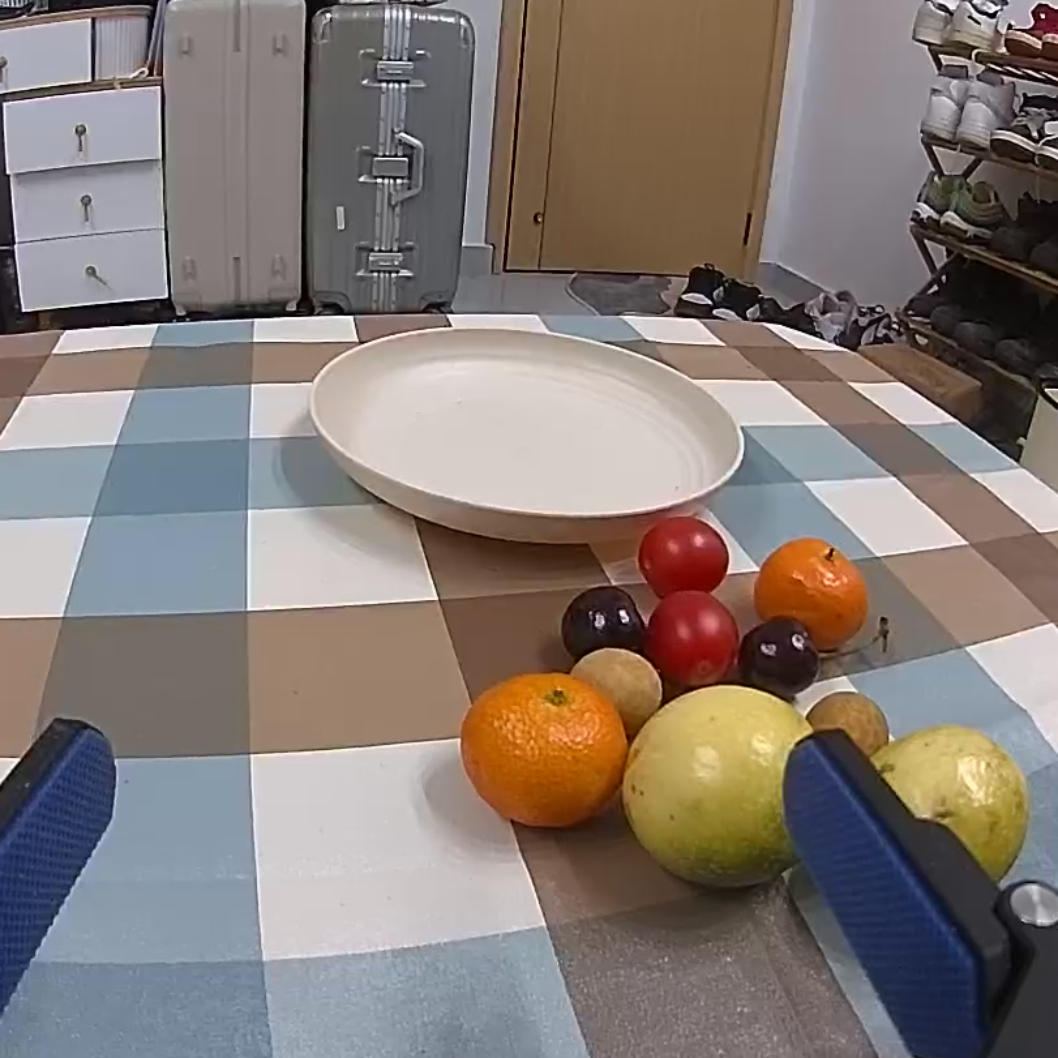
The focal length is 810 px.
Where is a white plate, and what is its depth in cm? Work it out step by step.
Position in the image: (493, 435)
Opposite edges: (314, 418), (741, 454)
Size in the image = sqrt((741 - 314)^2 + (454 - 418)^2) = 429 px
Real size: about 19.4 cm
Depth = focal length * real size / size in the image = 810 * 19.4 / 429 = 36.6 cm
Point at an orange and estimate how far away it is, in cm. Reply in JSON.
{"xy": [544, 740], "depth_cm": 18.3}
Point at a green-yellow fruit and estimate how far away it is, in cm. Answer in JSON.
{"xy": [711, 758], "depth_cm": 16.4}
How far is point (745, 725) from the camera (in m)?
0.17
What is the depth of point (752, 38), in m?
2.05
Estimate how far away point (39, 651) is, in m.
0.24
